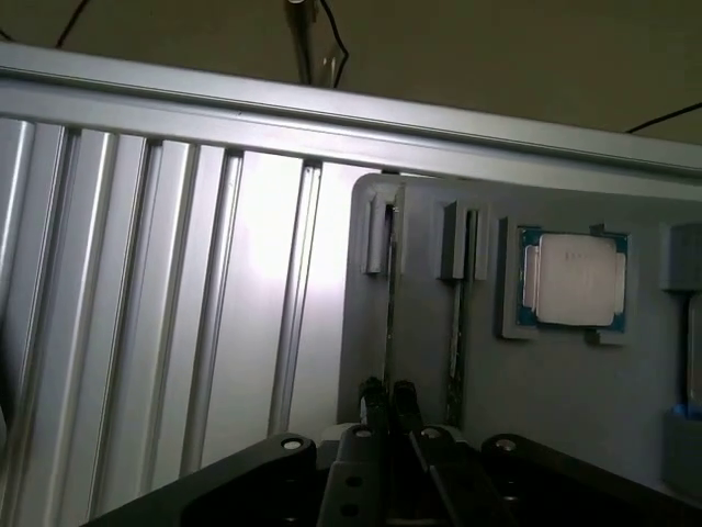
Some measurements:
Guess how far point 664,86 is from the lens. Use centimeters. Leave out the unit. 110.0
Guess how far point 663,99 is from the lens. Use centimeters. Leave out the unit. 109.6
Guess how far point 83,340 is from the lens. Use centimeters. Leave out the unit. 20.7
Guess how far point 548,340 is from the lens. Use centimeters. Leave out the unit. 21.2
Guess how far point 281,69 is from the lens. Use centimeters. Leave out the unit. 104.4
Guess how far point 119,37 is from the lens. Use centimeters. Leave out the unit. 102.0
